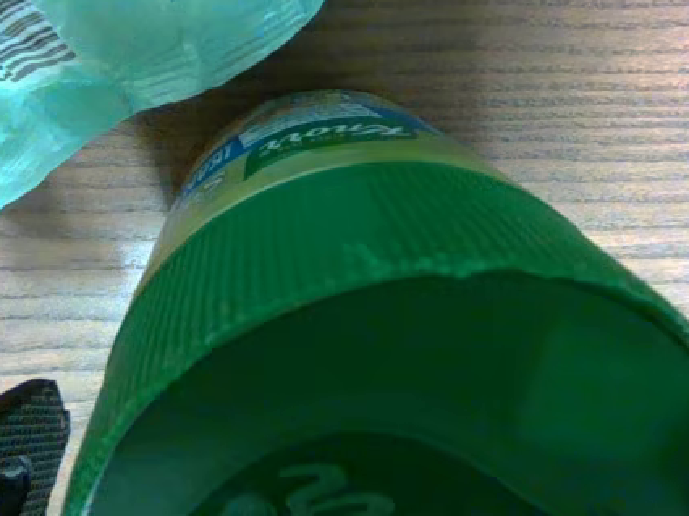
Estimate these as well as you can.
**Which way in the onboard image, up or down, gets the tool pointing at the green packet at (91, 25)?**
up

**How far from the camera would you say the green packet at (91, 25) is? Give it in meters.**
0.070 m

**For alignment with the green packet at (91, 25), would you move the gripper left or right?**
left

